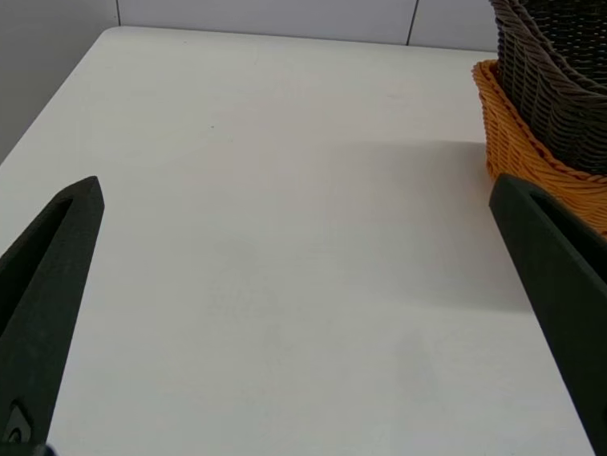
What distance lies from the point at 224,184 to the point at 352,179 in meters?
0.12

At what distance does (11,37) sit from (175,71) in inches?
11.24

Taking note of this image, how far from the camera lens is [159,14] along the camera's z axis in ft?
2.20

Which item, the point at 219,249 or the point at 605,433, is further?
the point at 219,249

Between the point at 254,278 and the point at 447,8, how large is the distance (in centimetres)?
51.2

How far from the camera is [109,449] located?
0.27 m

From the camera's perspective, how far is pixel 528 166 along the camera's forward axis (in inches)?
14.85

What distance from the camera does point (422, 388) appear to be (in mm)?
319

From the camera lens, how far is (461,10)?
0.69 metres

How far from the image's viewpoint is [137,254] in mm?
369

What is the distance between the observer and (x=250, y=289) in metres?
0.36

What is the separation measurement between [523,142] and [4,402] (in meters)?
0.38

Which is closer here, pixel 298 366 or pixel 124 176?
pixel 298 366

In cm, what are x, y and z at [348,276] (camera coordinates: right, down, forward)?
(3.2, 3.5, 38.1)

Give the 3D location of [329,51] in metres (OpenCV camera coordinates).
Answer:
(0.034, -0.232, 0.680)

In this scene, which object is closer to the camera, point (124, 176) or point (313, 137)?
point (124, 176)

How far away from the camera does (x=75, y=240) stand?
0.320 feet

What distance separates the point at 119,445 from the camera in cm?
26.8

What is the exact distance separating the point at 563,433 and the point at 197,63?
0.51m

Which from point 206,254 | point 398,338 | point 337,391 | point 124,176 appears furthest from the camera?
point 124,176

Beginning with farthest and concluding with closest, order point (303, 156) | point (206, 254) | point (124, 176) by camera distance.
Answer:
1. point (303, 156)
2. point (124, 176)
3. point (206, 254)

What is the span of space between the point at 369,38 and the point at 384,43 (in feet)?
0.08

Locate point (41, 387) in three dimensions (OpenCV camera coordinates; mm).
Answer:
(-42, 26, 81)
